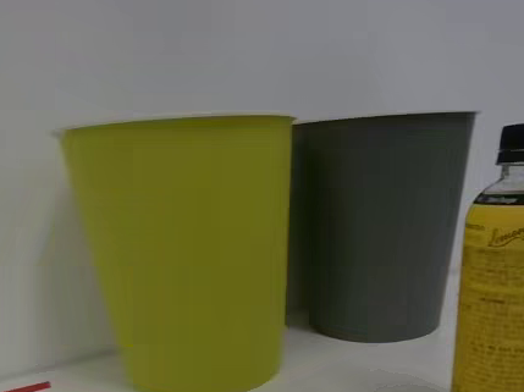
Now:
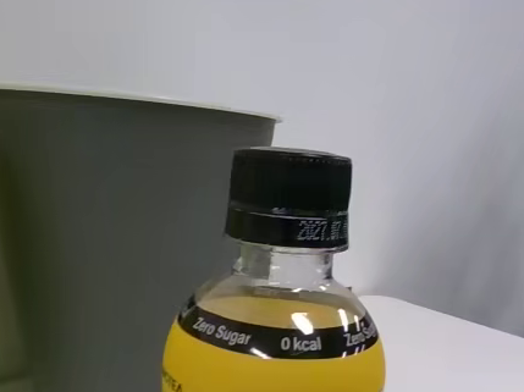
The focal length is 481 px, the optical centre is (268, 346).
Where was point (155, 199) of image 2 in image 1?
[405, 172]
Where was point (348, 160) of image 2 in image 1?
out of view
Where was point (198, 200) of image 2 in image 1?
[429, 171]
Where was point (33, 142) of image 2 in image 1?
[335, 148]
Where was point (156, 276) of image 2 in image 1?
[402, 222]
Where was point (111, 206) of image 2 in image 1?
[378, 180]
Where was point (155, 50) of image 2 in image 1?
[372, 79]
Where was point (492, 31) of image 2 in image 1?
out of view
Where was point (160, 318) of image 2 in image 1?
[403, 250]
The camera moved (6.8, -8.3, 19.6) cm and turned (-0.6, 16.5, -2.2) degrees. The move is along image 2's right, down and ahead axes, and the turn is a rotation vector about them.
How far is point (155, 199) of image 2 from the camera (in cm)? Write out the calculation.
Match in image 1: (405, 172)
Lens distortion: small
Without the rotation = (405, 172) rotated by (0.6, -16.5, 2.2) degrees = (270, 176)
Shift in x = 270 - 155 = 115 px
Pixels from centre = 270 - 268 = 2 px
Depth = (focal length × move right - pixels from centre × move ahead) / shift = (481 × 6.8 - 2 × 19.6) / 115 = (3270.8 - 39.2) / 115 = 3231.6 / 115 = 28.1 cm
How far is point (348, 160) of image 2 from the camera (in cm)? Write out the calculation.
Match in image 1: out of view, so can't triangulate
Estimated depth ≈ 11.4 cm
